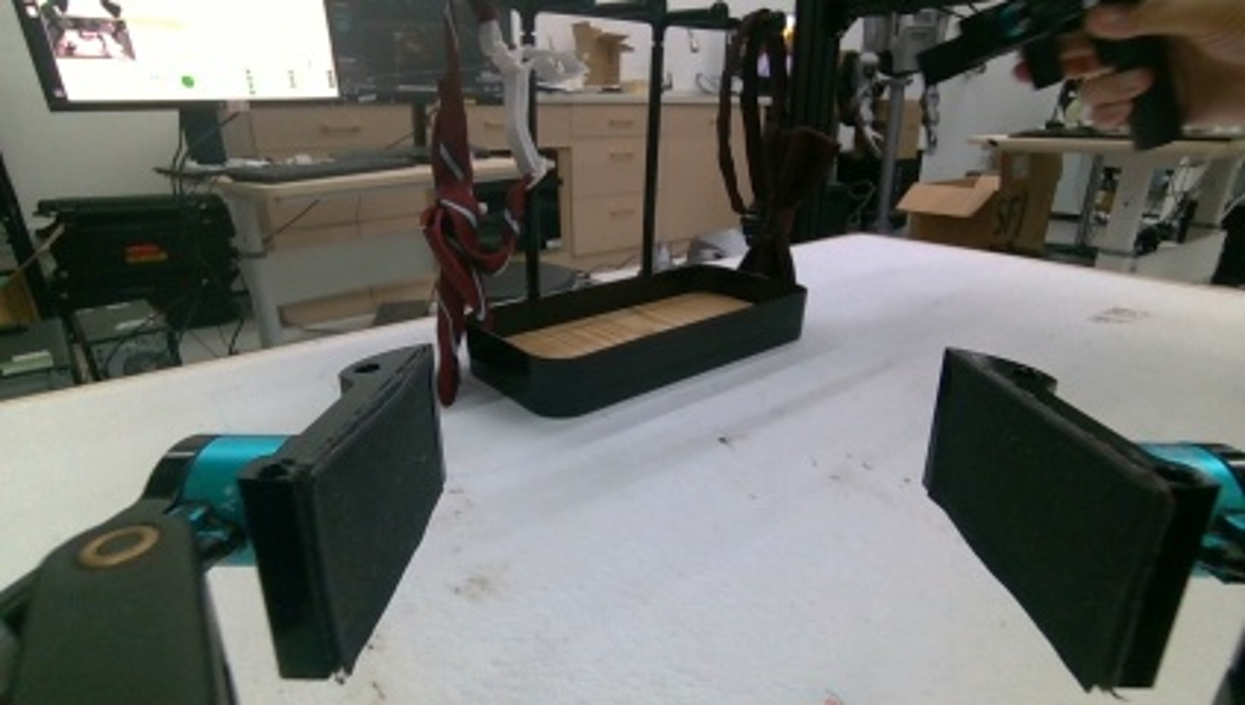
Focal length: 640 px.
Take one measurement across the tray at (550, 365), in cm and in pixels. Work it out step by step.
Real size ≈ 19.8 cm
Edges: (475, 373), (803, 305)
Size in the image = √((803 − 475)² + (373 − 305)²) = 335 px
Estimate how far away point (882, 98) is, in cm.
330.6
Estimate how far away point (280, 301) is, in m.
1.722
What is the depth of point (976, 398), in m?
0.089
